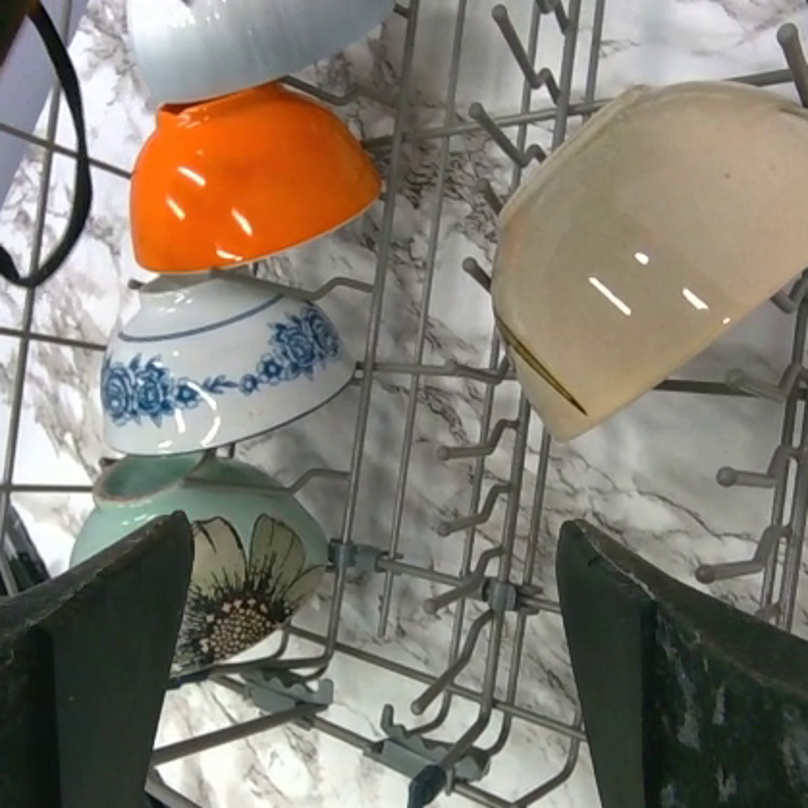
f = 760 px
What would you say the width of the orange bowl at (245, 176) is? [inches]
2.6 in
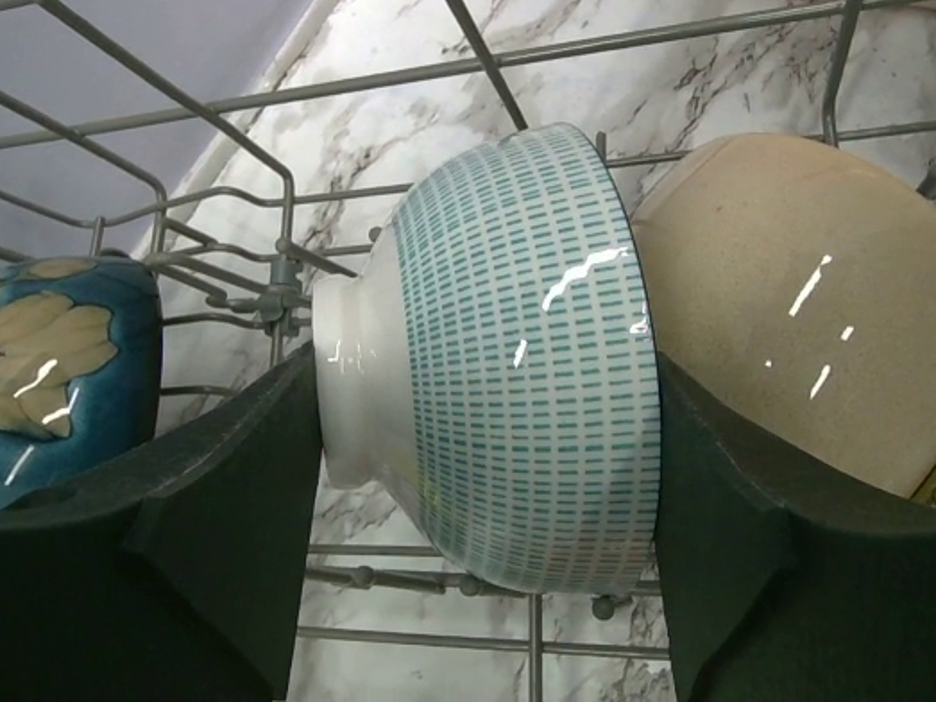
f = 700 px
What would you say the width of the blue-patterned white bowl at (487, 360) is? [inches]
2.5 in
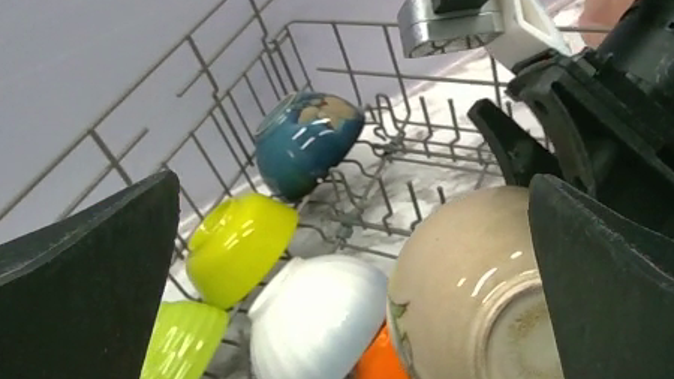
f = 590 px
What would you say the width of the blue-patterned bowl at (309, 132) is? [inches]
4.2 in
